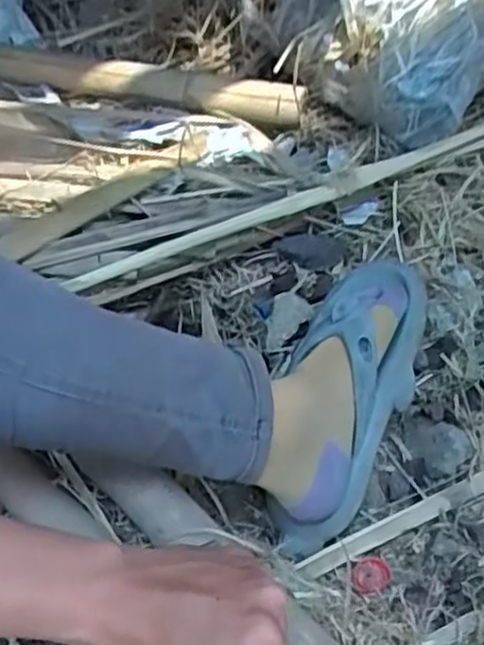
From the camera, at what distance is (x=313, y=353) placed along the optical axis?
0.634 m

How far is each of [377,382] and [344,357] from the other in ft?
0.132

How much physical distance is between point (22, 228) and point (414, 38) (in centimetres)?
45.5

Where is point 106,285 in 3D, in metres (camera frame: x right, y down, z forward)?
(-0.131, -0.033, 0.703)

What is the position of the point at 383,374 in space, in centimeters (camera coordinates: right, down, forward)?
(12.7, 4.8, 62.8)

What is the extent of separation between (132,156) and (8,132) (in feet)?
0.565

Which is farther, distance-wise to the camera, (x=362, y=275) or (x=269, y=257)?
(x=269, y=257)

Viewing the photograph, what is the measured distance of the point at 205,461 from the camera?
55.3 cm

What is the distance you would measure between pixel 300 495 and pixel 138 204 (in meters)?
0.372

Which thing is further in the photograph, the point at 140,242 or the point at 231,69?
the point at 231,69

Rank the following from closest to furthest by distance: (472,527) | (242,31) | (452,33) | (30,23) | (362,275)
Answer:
(472,527), (362,275), (452,33), (242,31), (30,23)

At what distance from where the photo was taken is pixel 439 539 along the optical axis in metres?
0.615

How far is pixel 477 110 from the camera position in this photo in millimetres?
904

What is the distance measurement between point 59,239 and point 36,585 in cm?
44.2

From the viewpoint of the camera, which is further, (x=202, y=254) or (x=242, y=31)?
(x=242, y=31)

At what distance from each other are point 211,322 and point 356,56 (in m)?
0.343

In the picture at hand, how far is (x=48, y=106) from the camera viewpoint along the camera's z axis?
0.902 metres

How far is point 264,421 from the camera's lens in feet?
1.800

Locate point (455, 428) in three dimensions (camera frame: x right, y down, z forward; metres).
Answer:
(0.203, 0.102, 0.658)

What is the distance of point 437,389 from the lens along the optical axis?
0.704 meters

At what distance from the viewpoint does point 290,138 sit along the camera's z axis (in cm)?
90.0

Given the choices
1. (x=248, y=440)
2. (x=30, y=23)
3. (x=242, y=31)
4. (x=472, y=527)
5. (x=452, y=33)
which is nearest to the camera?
(x=248, y=440)

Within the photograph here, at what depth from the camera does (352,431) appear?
0.600 meters
